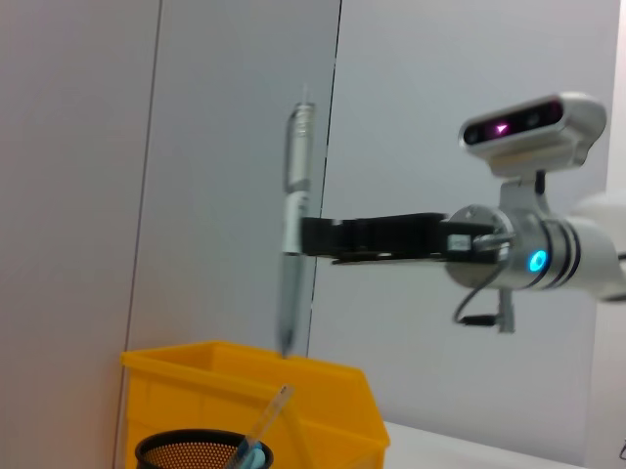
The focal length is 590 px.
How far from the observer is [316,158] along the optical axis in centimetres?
93.1

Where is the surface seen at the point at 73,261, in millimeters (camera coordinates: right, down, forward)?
(-203, 22, 524)

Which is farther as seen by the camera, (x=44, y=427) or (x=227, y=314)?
(x=227, y=314)

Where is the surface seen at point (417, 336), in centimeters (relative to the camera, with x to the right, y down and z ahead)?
(16.3, 14.7, 87.8)

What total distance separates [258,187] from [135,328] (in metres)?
0.264

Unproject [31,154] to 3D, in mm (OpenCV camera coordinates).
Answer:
(-218, -65, 478)

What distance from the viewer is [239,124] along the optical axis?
730 millimetres

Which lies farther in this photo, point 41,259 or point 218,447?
point 41,259

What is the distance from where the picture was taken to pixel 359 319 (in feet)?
3.013

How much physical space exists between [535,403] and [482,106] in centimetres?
41.7

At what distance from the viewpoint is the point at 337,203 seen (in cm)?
94.3

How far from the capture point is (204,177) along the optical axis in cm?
67.8

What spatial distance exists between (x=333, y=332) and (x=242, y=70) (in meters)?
0.428

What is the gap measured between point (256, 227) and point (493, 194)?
33.9cm

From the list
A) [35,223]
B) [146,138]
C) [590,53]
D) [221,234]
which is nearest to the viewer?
[35,223]

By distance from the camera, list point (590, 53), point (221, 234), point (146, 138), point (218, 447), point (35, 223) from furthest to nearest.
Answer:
point (590, 53), point (221, 234), point (146, 138), point (35, 223), point (218, 447)

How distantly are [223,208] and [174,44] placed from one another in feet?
0.638

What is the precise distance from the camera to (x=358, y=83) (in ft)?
3.091

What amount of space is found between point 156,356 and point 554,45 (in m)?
0.664

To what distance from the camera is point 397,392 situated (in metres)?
0.886

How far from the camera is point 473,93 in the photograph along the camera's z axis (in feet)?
2.845

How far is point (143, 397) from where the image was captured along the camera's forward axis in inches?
21.63

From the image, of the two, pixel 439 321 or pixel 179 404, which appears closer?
pixel 179 404
